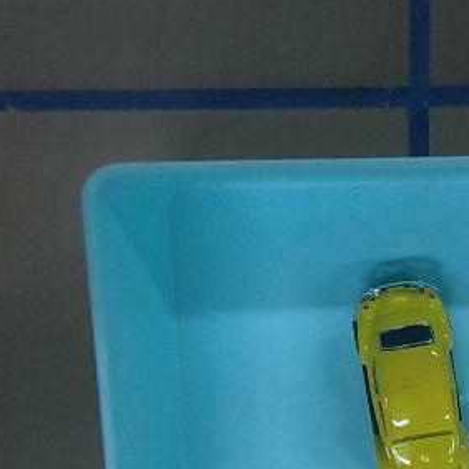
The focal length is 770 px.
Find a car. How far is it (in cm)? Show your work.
Pixel: (404, 338)
Opposite edges: (368, 396), (456, 381)
Span in pixels = √((456 − 368)² + (396 − 381)²) = 89 px
True span ≈ 4.4 cm
Depth = focal length × true span / span in pixels = 770 × 4.4 / 89 = 38.1 cm
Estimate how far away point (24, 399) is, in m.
0.41
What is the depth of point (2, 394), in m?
0.41
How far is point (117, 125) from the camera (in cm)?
39.0
